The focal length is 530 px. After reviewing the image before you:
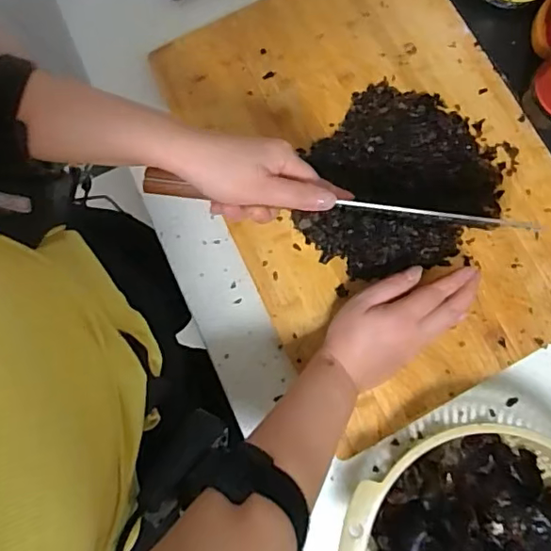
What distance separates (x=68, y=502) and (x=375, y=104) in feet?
1.297

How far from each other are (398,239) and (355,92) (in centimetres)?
15.7

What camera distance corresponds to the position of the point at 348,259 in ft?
1.622

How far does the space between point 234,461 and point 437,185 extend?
0.289m

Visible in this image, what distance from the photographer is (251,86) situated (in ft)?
1.706

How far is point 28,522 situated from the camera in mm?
238

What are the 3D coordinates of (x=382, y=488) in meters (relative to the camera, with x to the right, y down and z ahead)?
(0.084, 0.153, 0.428)

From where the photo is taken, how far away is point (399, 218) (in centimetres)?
47.5

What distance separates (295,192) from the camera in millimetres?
379

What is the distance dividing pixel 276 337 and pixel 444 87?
0.296 m

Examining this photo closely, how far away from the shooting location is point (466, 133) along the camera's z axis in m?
0.486

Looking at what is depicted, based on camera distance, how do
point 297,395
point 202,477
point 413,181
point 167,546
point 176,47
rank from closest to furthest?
point 167,546 → point 202,477 → point 297,395 → point 413,181 → point 176,47

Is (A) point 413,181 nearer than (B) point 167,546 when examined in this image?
No

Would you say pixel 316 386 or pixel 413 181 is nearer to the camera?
pixel 316 386

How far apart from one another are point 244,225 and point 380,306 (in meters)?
0.151

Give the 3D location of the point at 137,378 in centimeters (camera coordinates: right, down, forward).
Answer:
(-9.1, 6.4, 38.9)

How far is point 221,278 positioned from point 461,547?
29.9 centimetres

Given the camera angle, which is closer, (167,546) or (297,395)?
(167,546)

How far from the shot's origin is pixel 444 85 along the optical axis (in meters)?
0.496

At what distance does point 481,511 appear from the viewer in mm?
463

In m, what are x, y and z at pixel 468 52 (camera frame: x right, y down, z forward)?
(0.199, -0.229, 0.496)

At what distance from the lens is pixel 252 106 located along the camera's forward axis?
0.517 metres

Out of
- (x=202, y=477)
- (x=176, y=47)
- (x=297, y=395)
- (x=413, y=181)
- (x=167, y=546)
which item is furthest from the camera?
(x=176, y=47)
